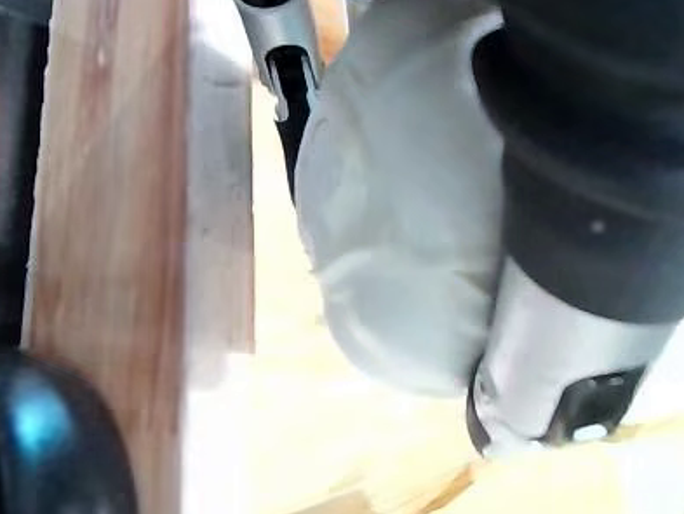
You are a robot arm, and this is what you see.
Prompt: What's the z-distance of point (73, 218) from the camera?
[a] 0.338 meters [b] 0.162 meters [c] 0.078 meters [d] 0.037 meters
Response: [b]

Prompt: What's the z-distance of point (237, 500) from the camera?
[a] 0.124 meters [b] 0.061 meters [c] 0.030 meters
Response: [a]

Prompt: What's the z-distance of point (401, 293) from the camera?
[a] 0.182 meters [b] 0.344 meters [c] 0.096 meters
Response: [c]

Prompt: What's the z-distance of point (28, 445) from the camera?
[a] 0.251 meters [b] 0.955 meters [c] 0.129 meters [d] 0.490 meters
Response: [c]

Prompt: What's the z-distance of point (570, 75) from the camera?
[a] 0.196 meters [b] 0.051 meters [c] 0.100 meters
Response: [b]

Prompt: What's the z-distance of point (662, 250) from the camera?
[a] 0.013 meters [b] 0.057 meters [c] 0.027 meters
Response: [b]

